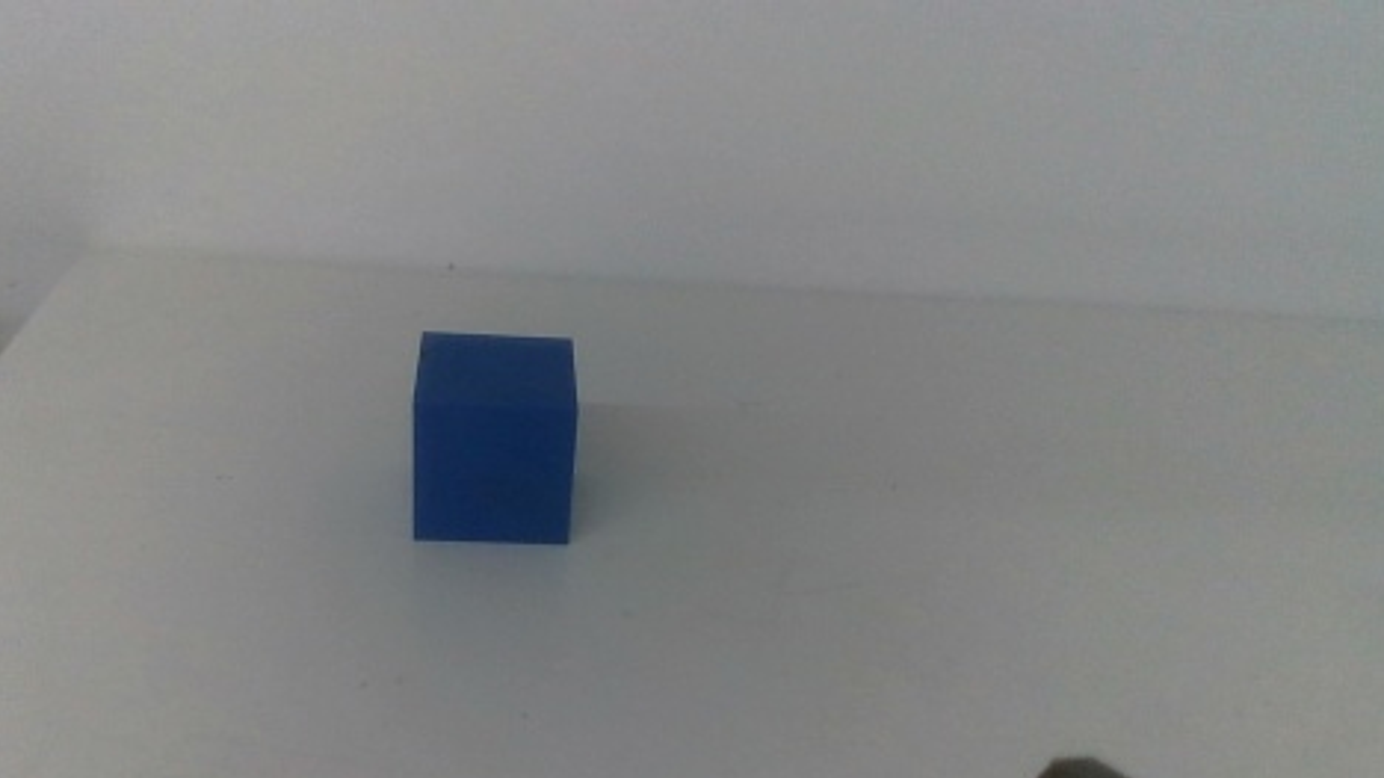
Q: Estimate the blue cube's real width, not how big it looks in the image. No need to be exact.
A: 5 cm
